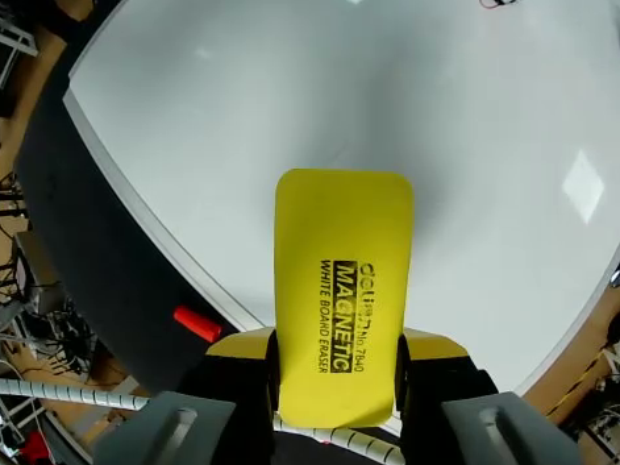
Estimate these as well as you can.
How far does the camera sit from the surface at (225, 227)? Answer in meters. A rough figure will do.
Around 0.19 meters
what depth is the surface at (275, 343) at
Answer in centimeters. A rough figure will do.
Around 9 centimeters
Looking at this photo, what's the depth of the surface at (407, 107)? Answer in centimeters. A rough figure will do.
Around 16 centimeters
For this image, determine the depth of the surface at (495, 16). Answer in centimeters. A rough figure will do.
Around 14 centimeters
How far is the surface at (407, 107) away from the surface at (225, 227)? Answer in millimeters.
Around 146 millimeters
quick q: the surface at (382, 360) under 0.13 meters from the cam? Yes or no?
Yes
